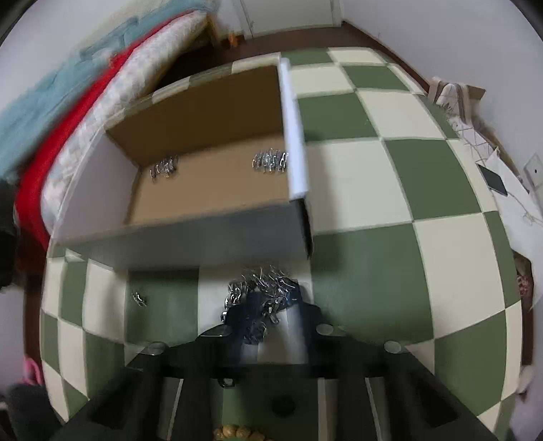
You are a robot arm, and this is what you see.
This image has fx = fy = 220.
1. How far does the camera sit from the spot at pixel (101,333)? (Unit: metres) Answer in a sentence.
The spot at pixel (101,333) lies at roughly 0.130 m from the camera.
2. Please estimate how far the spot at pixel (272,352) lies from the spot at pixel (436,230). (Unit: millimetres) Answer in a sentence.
The spot at pixel (272,352) and the spot at pixel (436,230) sit about 129 mm from each other.
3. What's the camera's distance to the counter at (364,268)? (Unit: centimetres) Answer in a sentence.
Measured from the camera, the counter at (364,268) is 11.8 cm away.
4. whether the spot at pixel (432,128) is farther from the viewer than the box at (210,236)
yes
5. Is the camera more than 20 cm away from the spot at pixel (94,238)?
no
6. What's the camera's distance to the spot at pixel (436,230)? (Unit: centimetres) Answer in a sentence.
The spot at pixel (436,230) lies at roughly 11.7 cm from the camera.
